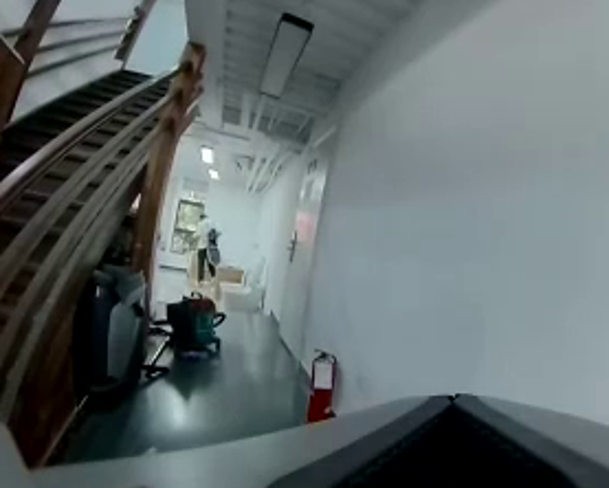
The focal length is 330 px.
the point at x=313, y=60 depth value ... 8.8 feet
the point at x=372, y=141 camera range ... 6.1 feet
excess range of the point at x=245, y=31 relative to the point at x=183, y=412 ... 2.5 feet
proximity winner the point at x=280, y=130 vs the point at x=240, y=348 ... The point at x=240, y=348
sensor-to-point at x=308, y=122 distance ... 12.8 feet
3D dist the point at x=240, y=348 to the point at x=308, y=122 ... 8.3 feet
